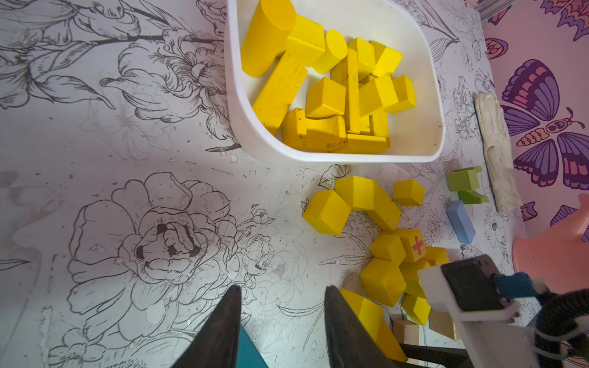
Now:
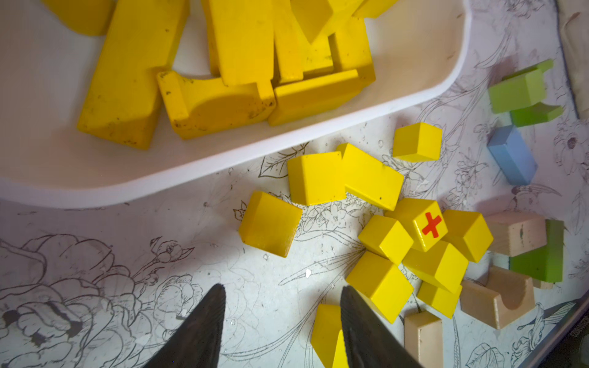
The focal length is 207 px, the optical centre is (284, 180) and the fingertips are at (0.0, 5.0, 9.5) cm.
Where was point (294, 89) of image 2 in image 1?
[356, 137]
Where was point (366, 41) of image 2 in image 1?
[387, 125]
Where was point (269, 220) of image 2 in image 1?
[333, 208]
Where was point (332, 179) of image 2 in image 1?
[366, 195]
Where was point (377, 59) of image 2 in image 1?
[392, 136]
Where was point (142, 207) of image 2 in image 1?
[252, 181]
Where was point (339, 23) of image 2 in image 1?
[377, 110]
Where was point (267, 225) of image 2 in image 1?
[331, 212]
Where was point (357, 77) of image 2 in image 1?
[385, 141]
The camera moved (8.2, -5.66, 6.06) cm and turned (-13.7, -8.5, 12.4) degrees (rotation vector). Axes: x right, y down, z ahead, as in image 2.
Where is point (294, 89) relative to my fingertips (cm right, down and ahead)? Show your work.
Match in image 1: (356, 137)
Lens distortion: small
Corrected for the turn = (356, 137) rotated by (13.7, 8.5, -12.4) degrees = (383, 56)
Disparity in x = 383 - 294 = 89 px
Pixels from centre = 383 - 284 = 99 px
Depth = (focal length * move right - pixels from centre * move ahead) / disparity = (207 * 8.2 - 99 * 6.06) / 89 = (1697.4 - 599.94) / 89 = 1097.46 / 89 = 12.3 cm
Right of the camera: about 0.6 cm
Down from the camera: about -5.2 cm
From the fingertips = (right, down, depth) - fingertips = (0.6, -5.2, 12.3) - (0.0, 5.0, 9.5) = (0.6, -10.2, 2.8) cm
Would the fingertips close on that exact spot? no
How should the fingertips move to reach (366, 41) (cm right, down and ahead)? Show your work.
Match in image 1: (387, 125)
Lens distortion: small
Corrected for the turn = (387, 125) rotated by (13.7, 8.5, -12.4) degrees = (421, 28)
Disparity in x = 421 - 366 = 55 px
Pixels from centre = 421 - 284 = 137 px
Depth = (focal length * move right - pixels from centre * move ahead) / disparity = (207 * 8.2 - 137 * 6.06) / 55 = (1697.4 - 830.22) / 55 = 867.18 / 55 = 15.8 cm
Right of the camera: about 6.3 cm
Down from the camera: about -10.0 cm
From the fingertips = (right, down, depth) - fingertips = (6.3, -10.0, 15.8) - (0.0, 5.0, 9.5) = (6.3, -15.0, 6.3) cm
Would the fingertips close on that exact spot? no
